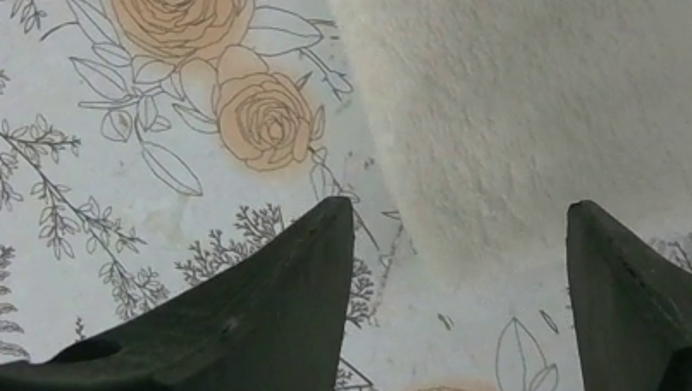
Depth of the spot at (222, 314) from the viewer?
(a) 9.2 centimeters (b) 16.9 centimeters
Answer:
a
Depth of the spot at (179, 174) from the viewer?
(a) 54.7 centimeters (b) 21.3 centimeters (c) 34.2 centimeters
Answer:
b
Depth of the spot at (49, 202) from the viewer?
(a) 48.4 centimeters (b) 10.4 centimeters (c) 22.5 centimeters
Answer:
c
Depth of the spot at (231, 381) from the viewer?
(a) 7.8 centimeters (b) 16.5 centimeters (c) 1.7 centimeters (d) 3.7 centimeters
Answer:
a
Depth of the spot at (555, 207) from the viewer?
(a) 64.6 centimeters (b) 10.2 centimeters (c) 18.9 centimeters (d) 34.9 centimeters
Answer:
c
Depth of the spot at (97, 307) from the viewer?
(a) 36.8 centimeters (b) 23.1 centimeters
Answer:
b
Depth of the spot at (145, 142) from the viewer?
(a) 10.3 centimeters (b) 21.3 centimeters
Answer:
b
